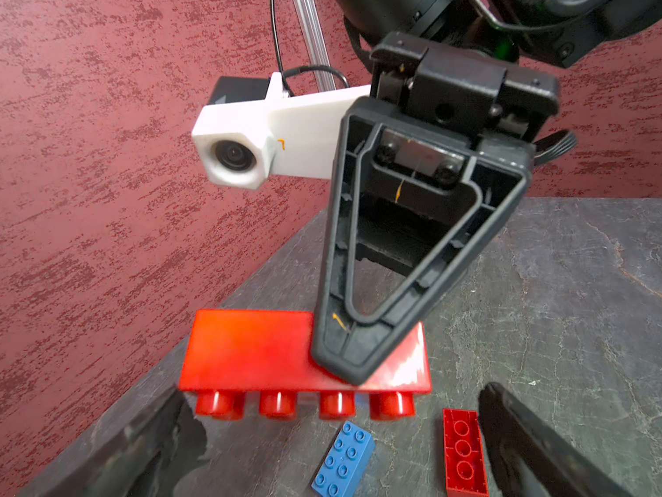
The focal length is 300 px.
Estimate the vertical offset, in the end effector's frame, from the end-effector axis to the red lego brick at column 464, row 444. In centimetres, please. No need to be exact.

down 19 cm

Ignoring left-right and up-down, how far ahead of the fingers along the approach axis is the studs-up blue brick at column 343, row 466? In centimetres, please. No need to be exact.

9 cm

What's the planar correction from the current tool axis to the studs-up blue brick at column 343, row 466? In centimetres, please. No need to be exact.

right 1 cm; down 22 cm

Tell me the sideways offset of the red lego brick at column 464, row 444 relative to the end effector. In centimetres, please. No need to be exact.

right 12 cm

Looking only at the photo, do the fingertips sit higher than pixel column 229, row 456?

yes

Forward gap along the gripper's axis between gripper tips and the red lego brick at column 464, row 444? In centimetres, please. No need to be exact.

9 cm

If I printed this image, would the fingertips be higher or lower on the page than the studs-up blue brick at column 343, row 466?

higher

